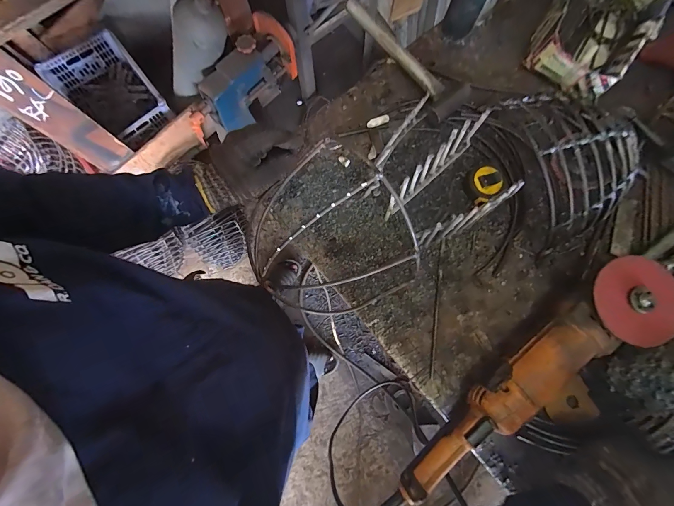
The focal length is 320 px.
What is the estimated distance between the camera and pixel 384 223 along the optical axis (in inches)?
18.32

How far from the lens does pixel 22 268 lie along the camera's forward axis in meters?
0.202

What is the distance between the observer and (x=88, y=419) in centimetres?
18.1

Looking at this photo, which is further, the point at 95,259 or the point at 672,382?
the point at 672,382

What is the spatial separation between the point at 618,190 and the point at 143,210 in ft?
2.014

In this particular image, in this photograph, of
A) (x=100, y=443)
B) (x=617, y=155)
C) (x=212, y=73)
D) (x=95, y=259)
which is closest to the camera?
(x=100, y=443)

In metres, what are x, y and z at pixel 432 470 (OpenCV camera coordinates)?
(0.110, 0.249, 0.360)

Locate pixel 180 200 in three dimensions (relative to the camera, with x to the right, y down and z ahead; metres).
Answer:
(-0.203, -0.069, 0.411)

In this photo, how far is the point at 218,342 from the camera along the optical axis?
30.0 cm

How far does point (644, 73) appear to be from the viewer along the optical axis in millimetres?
501

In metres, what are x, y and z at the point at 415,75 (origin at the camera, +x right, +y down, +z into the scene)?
(0.121, -0.274, 0.488)

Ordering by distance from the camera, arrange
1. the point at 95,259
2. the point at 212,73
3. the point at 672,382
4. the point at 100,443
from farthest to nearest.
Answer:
the point at 212,73 > the point at 672,382 > the point at 95,259 > the point at 100,443

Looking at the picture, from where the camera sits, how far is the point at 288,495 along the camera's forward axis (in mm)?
1175

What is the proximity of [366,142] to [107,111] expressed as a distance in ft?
4.431

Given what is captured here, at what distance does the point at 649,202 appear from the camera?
467 millimetres

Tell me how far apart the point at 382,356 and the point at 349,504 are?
1.730 feet

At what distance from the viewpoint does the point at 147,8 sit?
132.2 centimetres

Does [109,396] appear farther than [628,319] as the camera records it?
No

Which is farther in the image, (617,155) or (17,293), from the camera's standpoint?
(617,155)

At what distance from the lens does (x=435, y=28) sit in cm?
53.0

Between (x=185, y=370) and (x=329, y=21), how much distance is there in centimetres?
131.5

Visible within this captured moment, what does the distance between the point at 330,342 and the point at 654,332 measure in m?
1.040

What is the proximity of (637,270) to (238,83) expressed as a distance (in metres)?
1.173
